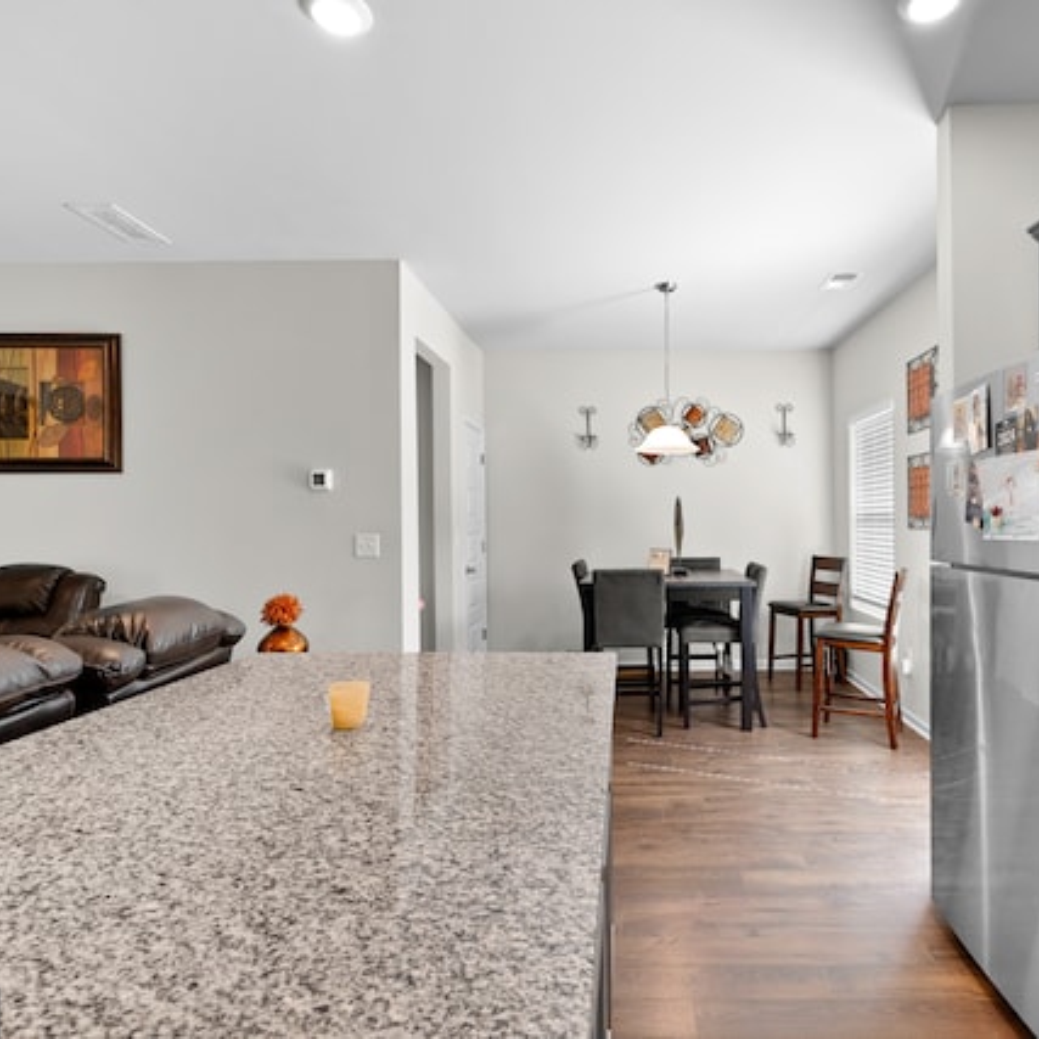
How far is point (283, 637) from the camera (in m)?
2.768
